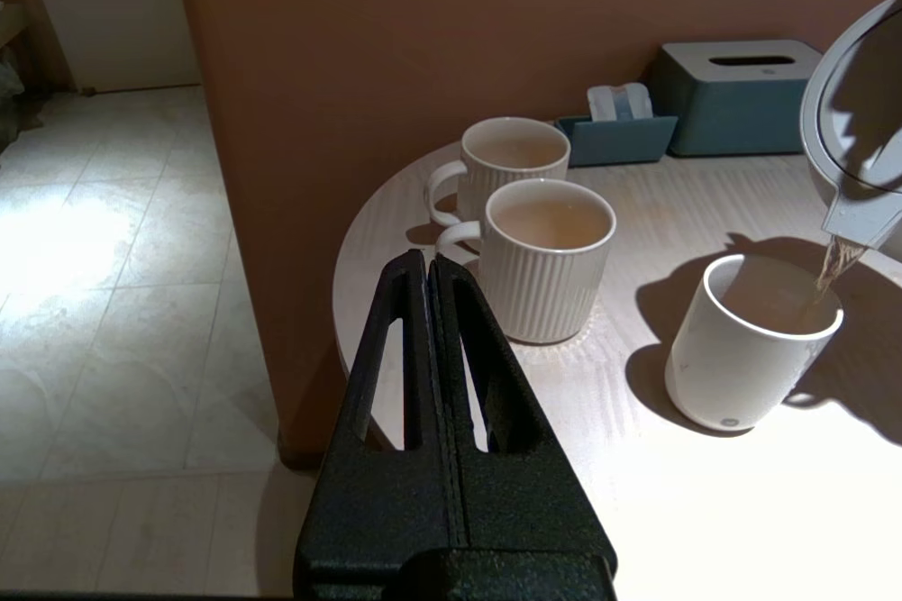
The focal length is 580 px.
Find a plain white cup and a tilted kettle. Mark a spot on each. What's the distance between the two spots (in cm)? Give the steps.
Plain white cup: pixel (746, 343), depth ≈ 33.2 cm
Tilted kettle: pixel (879, 132), depth ≈ 32.2 cm
Offset across the image ≈ 14.0 cm
Depth offset = 33.2 - 32.2 = 1.0 cm
Straight-line distance = sqrt(offset across the image^2 + depth offset^2) = sqrt(14.0^2 + 1.0^2) = 14.0 cm
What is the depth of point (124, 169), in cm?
195.8
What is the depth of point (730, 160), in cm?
64.7
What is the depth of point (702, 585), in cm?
31.6
